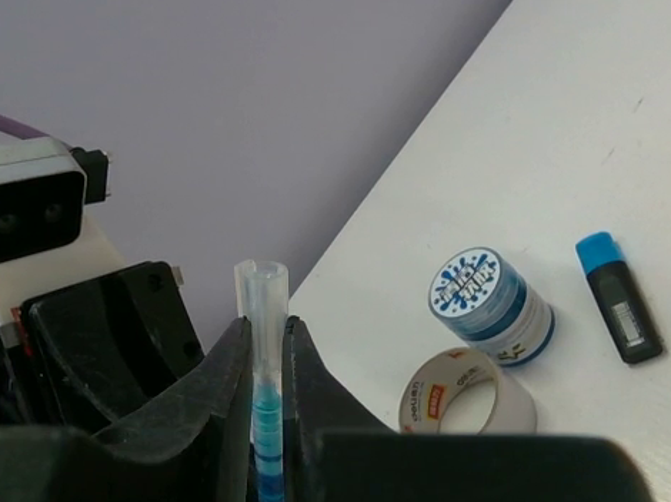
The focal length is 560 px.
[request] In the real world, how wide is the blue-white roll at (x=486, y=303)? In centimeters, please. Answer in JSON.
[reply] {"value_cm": 6.0}
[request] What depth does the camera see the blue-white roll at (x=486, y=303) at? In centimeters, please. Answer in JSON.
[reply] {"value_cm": 38.0}
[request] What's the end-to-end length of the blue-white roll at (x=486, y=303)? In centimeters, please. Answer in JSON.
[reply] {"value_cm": 9.2}
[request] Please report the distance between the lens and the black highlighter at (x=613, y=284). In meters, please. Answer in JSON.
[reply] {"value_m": 0.376}
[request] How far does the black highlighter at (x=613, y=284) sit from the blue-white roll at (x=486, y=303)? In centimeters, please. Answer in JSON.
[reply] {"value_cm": 8.6}
